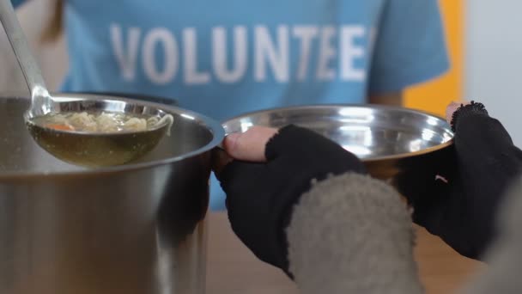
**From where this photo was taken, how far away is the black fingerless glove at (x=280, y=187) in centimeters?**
approximately 70.5 centimeters

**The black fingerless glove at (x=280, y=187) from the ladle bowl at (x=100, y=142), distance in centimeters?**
approximately 16.1 centimeters

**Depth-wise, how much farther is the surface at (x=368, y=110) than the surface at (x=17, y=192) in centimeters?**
approximately 24.5 centimeters

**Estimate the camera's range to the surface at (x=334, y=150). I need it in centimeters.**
approximately 70.2 centimeters

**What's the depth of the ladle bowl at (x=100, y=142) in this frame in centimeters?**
approximately 78.8 centimeters

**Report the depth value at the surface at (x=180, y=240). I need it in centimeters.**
approximately 72.8 centimeters

